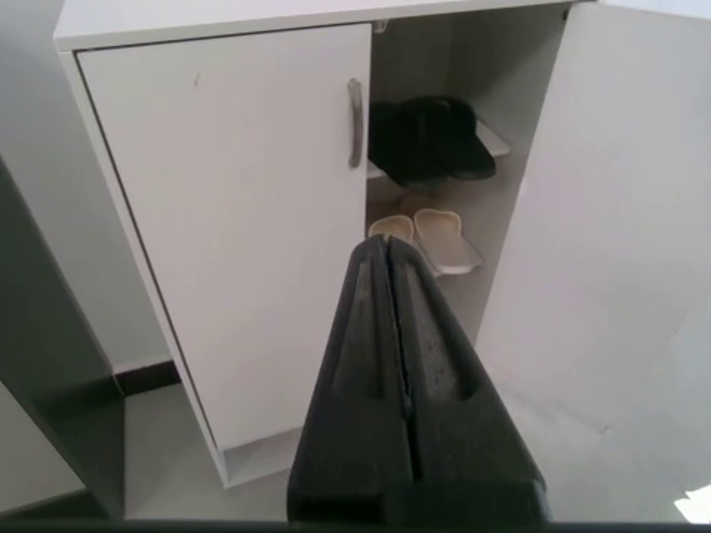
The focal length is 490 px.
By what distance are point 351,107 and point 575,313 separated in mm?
481

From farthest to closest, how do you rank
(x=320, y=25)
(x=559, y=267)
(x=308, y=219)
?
(x=559, y=267), (x=308, y=219), (x=320, y=25)

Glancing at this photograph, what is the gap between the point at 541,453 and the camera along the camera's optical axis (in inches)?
39.56

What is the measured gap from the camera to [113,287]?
0.902 m

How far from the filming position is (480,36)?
74.3cm

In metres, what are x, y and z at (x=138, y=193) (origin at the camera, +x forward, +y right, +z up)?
(0.477, -0.214, 0.072)

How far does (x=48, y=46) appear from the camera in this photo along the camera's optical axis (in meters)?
0.630

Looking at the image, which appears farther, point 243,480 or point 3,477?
point 243,480

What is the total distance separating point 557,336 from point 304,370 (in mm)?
412

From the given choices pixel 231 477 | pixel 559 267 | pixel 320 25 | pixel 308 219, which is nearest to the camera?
pixel 320 25

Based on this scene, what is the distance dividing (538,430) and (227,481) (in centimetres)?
65.4

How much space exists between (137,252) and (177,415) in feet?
2.103

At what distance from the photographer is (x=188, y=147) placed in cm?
46.7

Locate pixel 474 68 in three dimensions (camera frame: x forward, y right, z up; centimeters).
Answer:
(77.4, 18.5, 30.8)

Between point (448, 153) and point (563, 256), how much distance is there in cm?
22.8

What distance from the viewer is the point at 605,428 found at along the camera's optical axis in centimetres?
84.2

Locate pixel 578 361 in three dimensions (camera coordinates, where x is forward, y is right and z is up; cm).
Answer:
(79.7, 36.0, -15.6)

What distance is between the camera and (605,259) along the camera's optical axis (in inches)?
26.62

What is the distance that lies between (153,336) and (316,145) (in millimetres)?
682

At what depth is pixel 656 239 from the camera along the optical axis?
2.025 feet

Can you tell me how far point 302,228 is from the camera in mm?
582

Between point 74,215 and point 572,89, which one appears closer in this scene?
point 572,89

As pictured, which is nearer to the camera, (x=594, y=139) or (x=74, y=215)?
(x=594, y=139)
